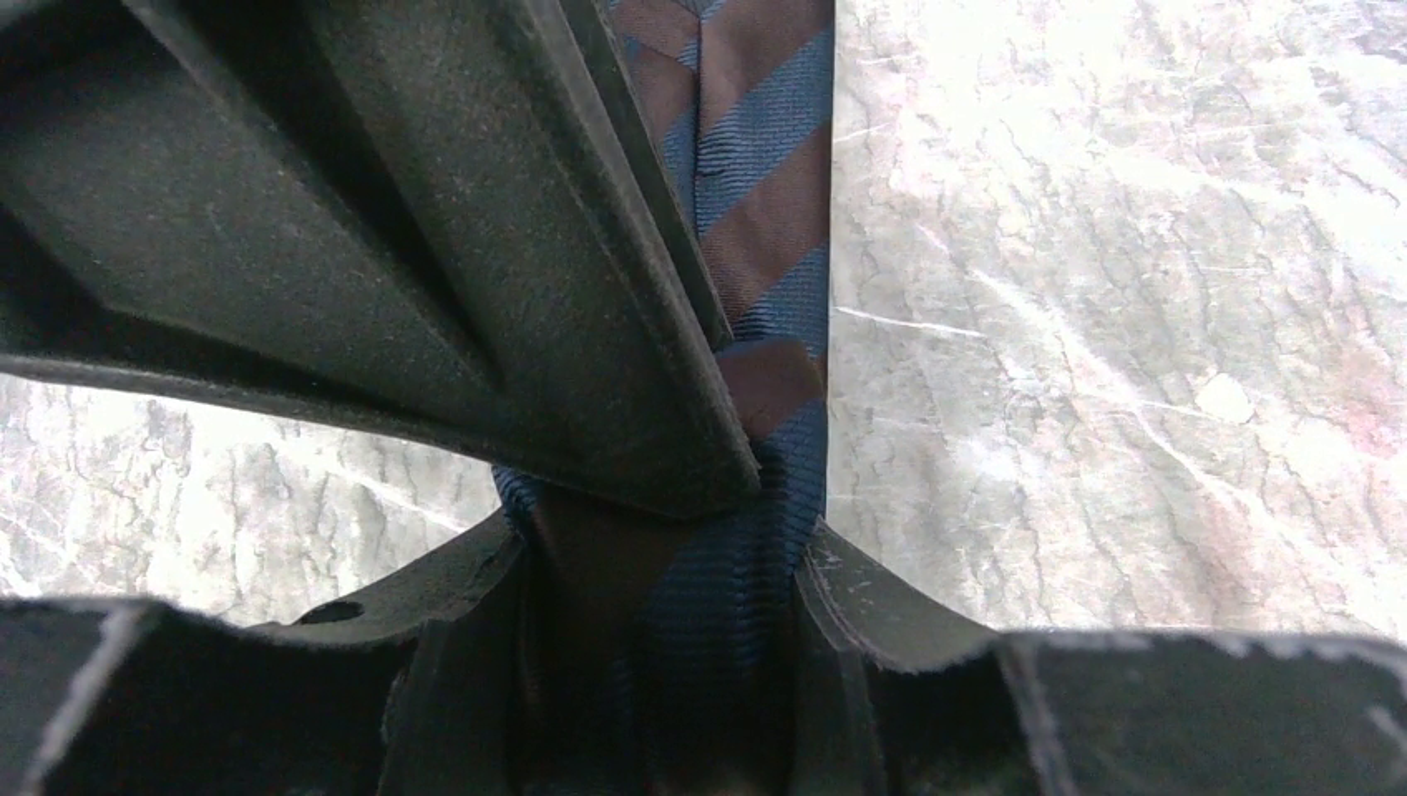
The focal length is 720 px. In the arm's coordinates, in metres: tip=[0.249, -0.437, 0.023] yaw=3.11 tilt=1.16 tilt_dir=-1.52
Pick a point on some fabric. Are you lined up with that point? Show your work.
Fabric: at (657, 617)
Spot straight below the gripper: (683, 493)
Offset right in the image: about 0.006 m (measured parallel to the ground, though from here the point appears left of the landing spot)
Offset up in the image: about -0.026 m
Image right, in the arm's axes = (cos(yaw), sin(yaw)) = (cos(3.11), sin(3.11)) = (-1.000, 0.032)
Image up, in the arm's axes = (-sin(yaw), cos(yaw)) = (-0.032, -1.000)
Move = offset right * image right + offset up * image up = 0.006 * (-1.000, 0.032) + (-0.026) * (-0.032, -1.000) = (-0.005, 0.026) m
Goal = tip + move = (0.249, -0.437) + (-0.005, 0.026) = (0.244, -0.411) m
Distance to move = sqrt((-0.005)^2 + 0.026^2) = 0.026 m
Lined up (within 0.02 m)? 0.026 >= 0.02, so no
